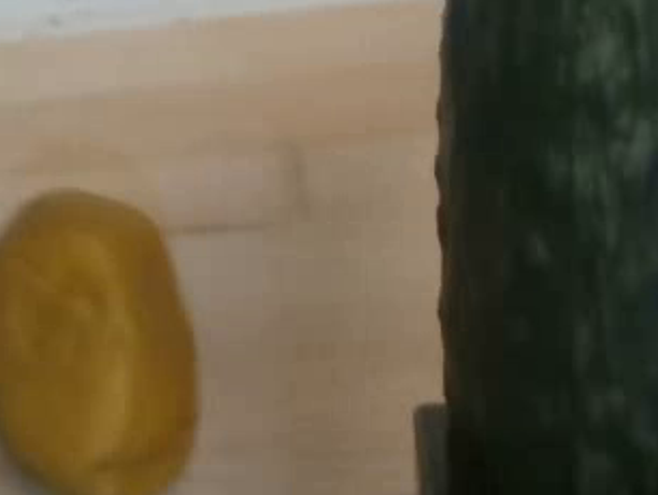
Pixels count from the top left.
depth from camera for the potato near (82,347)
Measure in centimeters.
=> Roughly 34.4 cm from the viewpoint.
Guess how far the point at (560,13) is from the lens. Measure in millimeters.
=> That's 145 mm.
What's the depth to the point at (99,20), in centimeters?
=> Around 42.2 cm.
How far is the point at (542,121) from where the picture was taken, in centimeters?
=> Somewhere near 14.7 cm.
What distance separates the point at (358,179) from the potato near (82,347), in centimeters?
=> Approximately 10.1 cm.
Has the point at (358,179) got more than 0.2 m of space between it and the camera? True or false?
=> true
